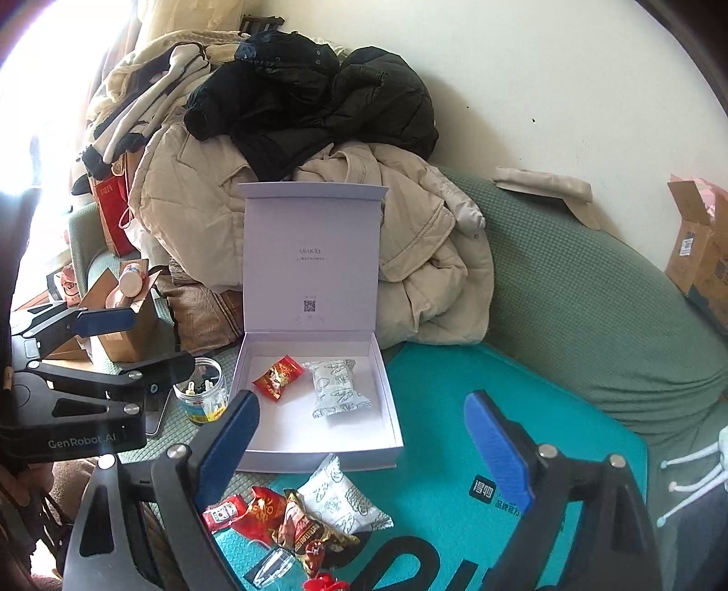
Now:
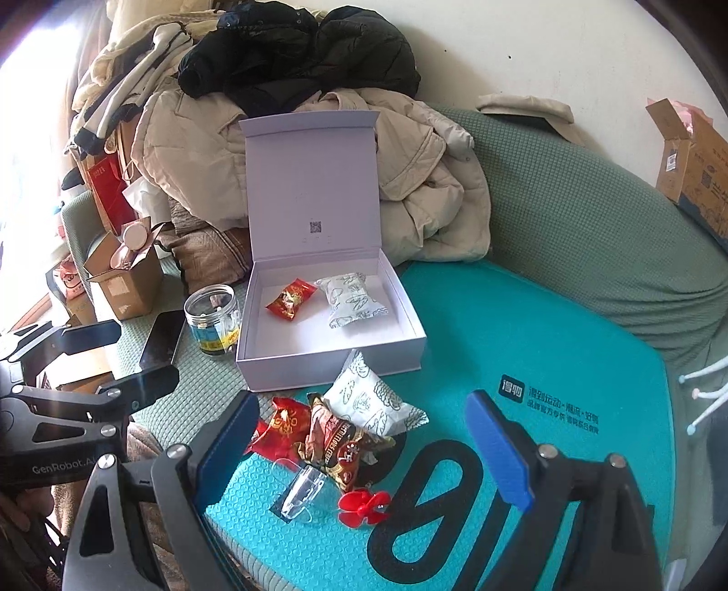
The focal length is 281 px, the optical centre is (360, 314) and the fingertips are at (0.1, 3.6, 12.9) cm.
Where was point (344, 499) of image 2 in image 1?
[308, 582]
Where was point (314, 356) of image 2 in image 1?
[292, 455]
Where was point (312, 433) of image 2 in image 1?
[285, 526]
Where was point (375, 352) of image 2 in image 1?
[351, 456]
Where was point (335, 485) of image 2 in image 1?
[302, 568]
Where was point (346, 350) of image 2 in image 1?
[324, 453]
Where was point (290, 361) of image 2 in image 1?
[271, 455]
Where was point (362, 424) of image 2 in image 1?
[331, 522]
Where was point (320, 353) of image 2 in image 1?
[299, 453]
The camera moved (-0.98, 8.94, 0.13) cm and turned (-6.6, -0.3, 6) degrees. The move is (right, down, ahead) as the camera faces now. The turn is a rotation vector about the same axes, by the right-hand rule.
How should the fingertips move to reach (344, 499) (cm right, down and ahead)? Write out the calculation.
Same point in image 1: (308, 582)
Lens distortion: too large to triangulate
Estimated depth ≈ 20.9 cm
Right of the camera ≈ -1.5 cm
Down from the camera ≈ 16.3 cm
Offset = (right, down, depth) - fingertips = (-1.5, 16.3, 20.9) - (0.1, 3.6, 12.9) = (-1.6, 12.7, 8.0) cm
Is that point where the fingertips would close? no
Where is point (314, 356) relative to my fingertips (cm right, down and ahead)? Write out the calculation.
Same point in image 1: (292, 455)
Lens distortion: too large to triangulate
Estimated depth ≈ 30.5 cm
Right of the camera ≈ -5.2 cm
Down from the camera ≈ 4.6 cm
Offset = (right, down, depth) - fingertips = (-5.2, 4.6, 30.5) - (0.1, 3.6, 12.9) = (-5.3, 1.0, 17.6) cm
Is that point where the fingertips would close? no
